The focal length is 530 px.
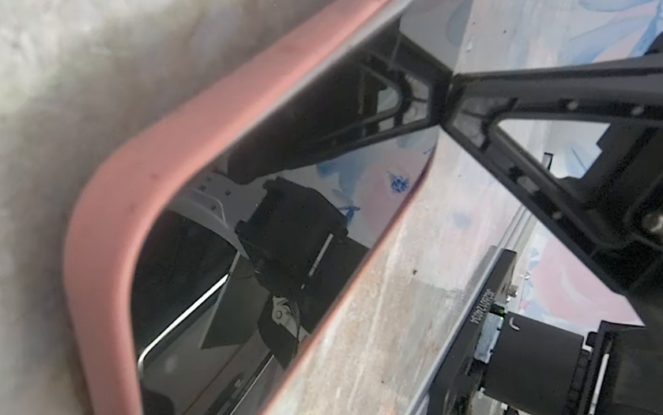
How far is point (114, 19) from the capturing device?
0.07 meters

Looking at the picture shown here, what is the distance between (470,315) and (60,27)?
0.40m

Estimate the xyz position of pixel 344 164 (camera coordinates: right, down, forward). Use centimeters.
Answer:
(0.1, -0.9, 12.3)

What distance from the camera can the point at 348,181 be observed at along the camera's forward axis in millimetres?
129

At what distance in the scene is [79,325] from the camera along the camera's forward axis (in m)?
0.07

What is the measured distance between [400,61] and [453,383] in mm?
290

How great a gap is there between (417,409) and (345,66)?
286mm

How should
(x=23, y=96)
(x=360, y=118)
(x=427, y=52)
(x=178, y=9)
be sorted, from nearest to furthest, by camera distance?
(x=23, y=96)
(x=178, y=9)
(x=360, y=118)
(x=427, y=52)

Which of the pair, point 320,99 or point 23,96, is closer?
point 23,96

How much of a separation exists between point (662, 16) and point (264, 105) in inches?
25.17

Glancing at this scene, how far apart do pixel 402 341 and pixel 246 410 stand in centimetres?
16.8

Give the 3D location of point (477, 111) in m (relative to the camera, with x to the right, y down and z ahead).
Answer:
(0.042, -0.028, 0.185)

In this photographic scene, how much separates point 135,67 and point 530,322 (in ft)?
1.35

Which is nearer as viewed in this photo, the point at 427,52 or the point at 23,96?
the point at 23,96

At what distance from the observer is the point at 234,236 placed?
3.47 inches

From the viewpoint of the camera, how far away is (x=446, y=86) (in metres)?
0.18

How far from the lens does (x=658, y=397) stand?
38.6 cm

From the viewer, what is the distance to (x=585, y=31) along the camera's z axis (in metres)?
0.64

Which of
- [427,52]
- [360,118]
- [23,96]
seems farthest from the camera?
[427,52]

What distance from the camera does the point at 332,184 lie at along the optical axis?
120mm

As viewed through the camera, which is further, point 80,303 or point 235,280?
point 235,280

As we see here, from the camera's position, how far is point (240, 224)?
8.8 cm

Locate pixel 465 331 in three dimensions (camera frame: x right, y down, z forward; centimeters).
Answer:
(8.5, 8.0, 41.2)
